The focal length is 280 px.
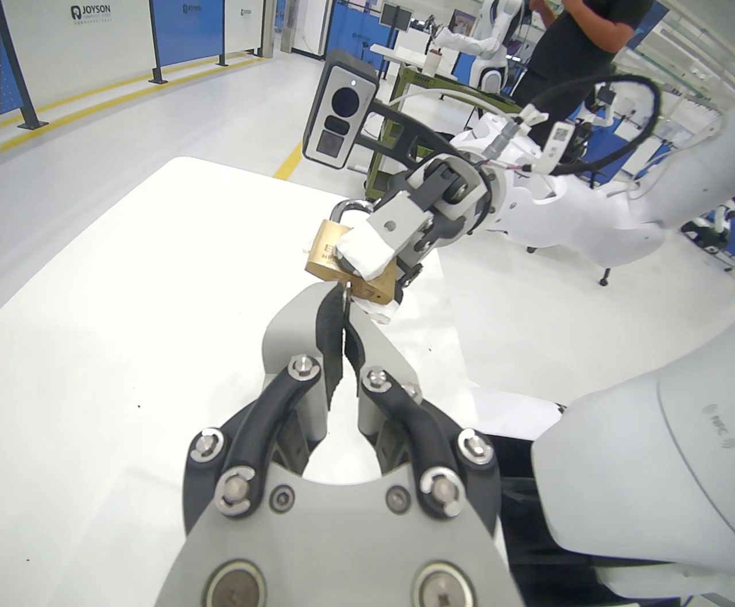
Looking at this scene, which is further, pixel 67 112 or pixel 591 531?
pixel 67 112

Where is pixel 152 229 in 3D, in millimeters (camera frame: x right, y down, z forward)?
(-305, -121, 418)

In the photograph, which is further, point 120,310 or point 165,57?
point 165,57

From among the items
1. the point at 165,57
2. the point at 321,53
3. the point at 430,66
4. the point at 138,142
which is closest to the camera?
the point at 430,66

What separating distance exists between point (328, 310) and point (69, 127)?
2655 millimetres

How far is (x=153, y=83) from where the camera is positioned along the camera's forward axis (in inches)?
94.17

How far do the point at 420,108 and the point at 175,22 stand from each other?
3.137 meters

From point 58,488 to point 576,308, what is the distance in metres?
2.466

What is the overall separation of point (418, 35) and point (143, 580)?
6.011m

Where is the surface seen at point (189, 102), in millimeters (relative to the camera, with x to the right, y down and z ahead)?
(-1424, -1842, 2355)

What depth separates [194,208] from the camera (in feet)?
1.552

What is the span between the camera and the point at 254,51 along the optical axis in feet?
13.157

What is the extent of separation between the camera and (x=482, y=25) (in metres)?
1.761

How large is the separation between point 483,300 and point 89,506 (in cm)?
175.2

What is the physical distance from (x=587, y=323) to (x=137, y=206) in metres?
2.371

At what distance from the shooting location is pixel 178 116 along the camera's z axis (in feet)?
6.915

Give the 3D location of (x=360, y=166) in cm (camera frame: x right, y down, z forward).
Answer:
(10.3, -114.6, 223.7)

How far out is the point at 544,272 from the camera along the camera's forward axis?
205.0cm

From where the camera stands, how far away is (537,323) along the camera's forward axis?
5.297 feet

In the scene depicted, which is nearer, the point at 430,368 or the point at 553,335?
the point at 430,368

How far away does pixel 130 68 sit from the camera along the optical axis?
7.003 feet

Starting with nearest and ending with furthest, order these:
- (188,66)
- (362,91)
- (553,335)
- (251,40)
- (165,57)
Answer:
1. (362,91)
2. (553,335)
3. (165,57)
4. (188,66)
5. (251,40)

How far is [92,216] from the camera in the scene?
1236 mm
